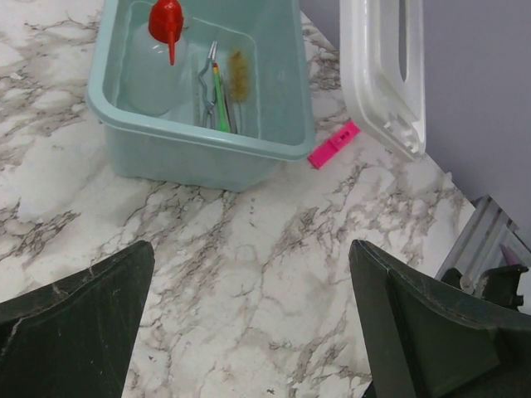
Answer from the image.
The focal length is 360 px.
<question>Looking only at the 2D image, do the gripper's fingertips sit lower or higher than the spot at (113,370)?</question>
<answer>higher</answer>
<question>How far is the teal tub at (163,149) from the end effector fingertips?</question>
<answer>23.0 cm</answer>
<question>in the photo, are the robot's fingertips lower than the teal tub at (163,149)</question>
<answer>yes</answer>
